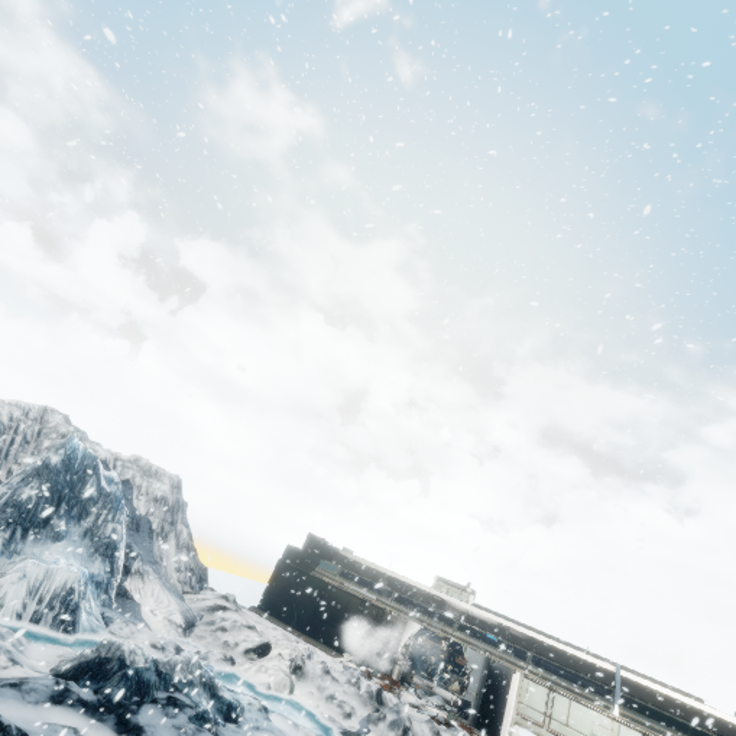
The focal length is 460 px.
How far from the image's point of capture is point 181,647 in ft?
62.1

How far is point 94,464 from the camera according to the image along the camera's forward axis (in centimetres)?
2297

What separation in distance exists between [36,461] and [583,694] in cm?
2580

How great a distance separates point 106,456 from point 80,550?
7819mm

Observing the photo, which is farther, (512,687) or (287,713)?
(512,687)

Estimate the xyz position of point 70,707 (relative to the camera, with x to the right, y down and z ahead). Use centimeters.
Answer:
(-654, 743, 1097)

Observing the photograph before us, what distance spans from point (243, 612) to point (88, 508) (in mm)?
9678

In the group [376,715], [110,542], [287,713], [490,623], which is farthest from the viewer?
[490,623]

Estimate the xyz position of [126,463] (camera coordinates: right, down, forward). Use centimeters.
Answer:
(-1348, 523, 2677)

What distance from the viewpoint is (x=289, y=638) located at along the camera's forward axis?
2388 centimetres

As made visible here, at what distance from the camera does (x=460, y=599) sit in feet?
96.3

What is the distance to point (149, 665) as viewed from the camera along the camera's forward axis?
41.2 feet

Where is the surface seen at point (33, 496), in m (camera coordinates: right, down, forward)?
(-13.23, 5.03, 19.17)

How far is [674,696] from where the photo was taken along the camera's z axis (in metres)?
21.8

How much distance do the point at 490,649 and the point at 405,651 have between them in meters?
4.15

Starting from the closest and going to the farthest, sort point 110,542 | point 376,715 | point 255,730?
point 255,730 < point 376,715 < point 110,542

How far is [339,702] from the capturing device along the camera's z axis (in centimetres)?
1904

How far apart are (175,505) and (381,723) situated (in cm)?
1523

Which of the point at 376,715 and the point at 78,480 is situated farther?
the point at 78,480

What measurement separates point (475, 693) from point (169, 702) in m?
15.1

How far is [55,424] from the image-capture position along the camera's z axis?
24577 millimetres

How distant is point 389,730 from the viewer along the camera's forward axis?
18.4 m

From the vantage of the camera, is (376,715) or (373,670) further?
(373,670)
